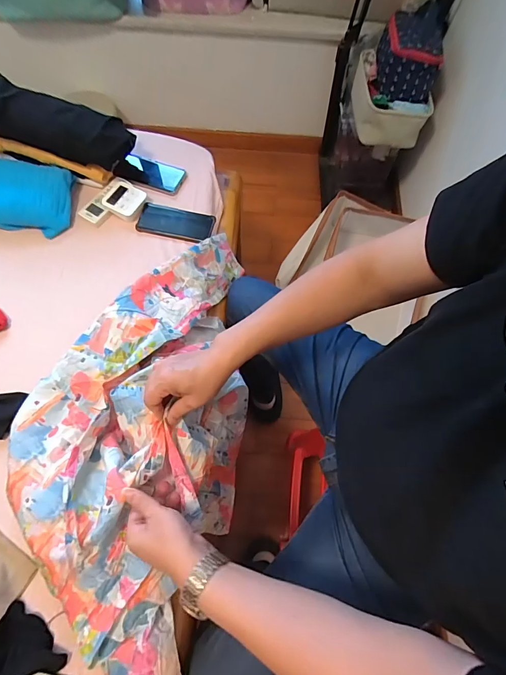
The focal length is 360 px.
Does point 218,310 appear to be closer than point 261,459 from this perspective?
Yes

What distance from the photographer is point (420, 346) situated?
1.125ft

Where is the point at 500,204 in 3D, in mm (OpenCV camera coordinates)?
(193, -103, 284)

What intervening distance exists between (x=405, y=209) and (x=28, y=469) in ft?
4.70

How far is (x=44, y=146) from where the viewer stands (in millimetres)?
779

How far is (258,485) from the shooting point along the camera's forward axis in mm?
1104

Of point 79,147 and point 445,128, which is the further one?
point 445,128

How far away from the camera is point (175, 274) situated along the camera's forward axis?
0.71 metres

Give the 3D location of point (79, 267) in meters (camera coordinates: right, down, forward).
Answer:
(-0.363, -0.145, 0.768)

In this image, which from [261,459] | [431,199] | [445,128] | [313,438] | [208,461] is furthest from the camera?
[431,199]

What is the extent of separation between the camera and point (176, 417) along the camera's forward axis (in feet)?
1.74

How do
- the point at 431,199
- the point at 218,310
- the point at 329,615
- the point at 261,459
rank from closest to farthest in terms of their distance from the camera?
the point at 329,615
the point at 218,310
the point at 261,459
the point at 431,199

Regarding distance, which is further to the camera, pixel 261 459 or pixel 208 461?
pixel 261 459

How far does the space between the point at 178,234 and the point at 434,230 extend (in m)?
0.56

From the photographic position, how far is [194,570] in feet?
1.32

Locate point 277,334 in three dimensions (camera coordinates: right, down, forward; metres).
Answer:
(0.033, -0.004, 0.480)

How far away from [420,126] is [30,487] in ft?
4.29

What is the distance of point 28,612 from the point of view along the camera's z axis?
51.7cm

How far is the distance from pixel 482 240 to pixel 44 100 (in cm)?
87.7

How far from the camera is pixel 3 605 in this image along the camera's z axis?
502 millimetres

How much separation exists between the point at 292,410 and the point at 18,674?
2.790ft

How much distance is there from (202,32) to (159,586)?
154.6cm

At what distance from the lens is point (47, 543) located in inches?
19.54
